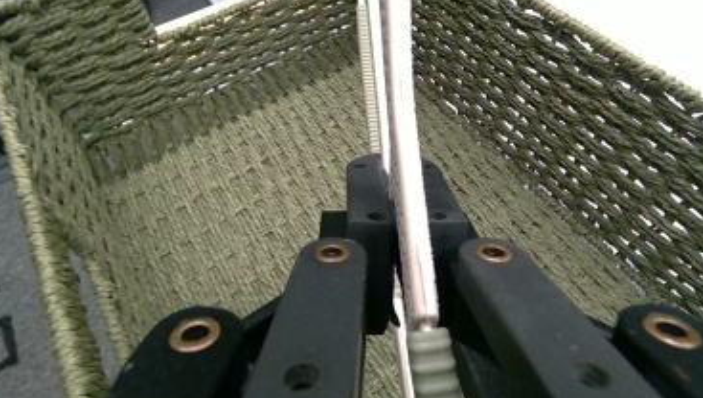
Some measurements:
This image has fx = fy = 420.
estimated 3D distance, the spot at pixel 39,247 to the spot at pixel 585,29 - 26.4 centimetres
estimated 3D distance, the spot at pixel 552,203 to the spot at pixel 156,52 - 29.4 centimetres
estimated 3D distance, the spot at pixel 623,64 to the spot at pixel 531,111 - 6.5 centimetres
